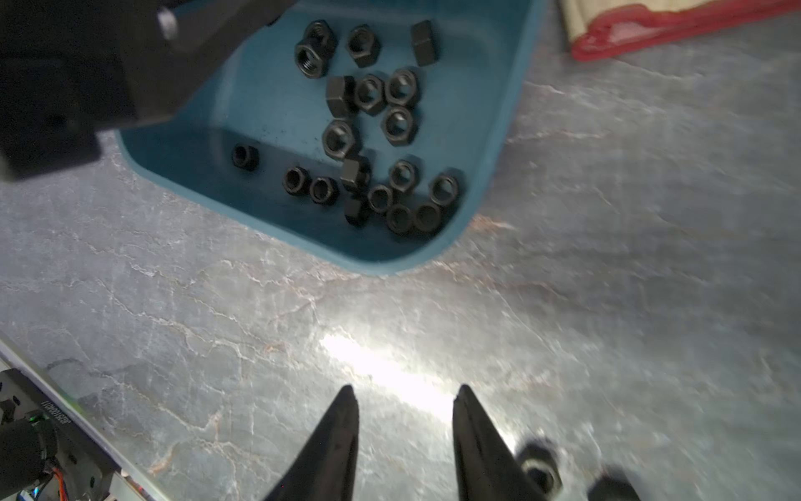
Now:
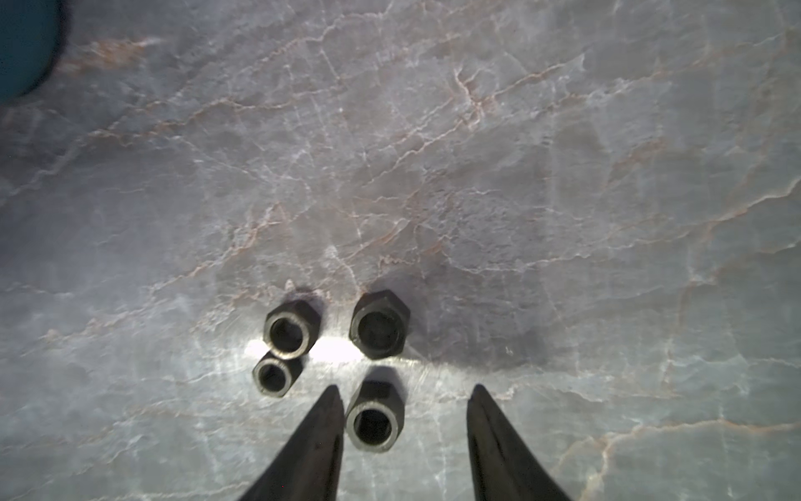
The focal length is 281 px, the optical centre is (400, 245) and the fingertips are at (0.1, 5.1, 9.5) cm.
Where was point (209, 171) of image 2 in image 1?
[510, 324]
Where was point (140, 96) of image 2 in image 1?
[481, 255]
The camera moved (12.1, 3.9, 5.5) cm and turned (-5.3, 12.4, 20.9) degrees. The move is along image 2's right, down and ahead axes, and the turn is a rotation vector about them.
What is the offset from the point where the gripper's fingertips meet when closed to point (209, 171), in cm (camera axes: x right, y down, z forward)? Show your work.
Same point in image 1: (510, 324)
Lens distortion: small
Without the rotation = (510, 324) rotated by (5.3, -12.4, -20.9) degrees = (459, 263)
Shift in x = 459 - 209 = 250 px
Pixels from centre = 459 - 400 = 59 px
Depth = (focal length * move right - pixels from centre * move ahead) / shift = (281 * 12.1 - 59 * 5.5) / 250 = (3400.1 - 324.5) / 250 = 3075.6 / 250 = 12.3 cm
Right of the camera ~ -8.4 cm
Down from the camera ~ -3.0 cm
Offset = (right, down, depth) - fingertips = (-8.4, -3.0, 12.3) - (0.1, 5.1, 9.5) = (-8.5, -8.1, 2.8) cm
Would closing now pinch that exact spot? no
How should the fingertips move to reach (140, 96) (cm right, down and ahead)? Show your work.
Same point in image 1: (481, 255)
Lens distortion: small
Without the rotation = (481, 255) rotated by (5.3, -12.4, -20.9) degrees = (413, 212)
Shift in x = 413 - 140 = 273 px
Pixels from centre = 413 - 400 = 13 px
Depth = (focal length * move right - pixels from centre * move ahead) / shift = (281 * 12.1 - 13 * 5.5) / 273 = (3400.1 - 71.5) / 273 = 3328.6 / 273 = 12.2 cm
Right of the camera ~ -11.4 cm
Down from the camera ~ -6.0 cm
Offset = (right, down, depth) - fingertips = (-11.4, -6.0, 12.2) - (0.1, 5.1, 9.5) = (-11.5, -11.1, 2.7) cm
Would closing now pinch that exact spot? no
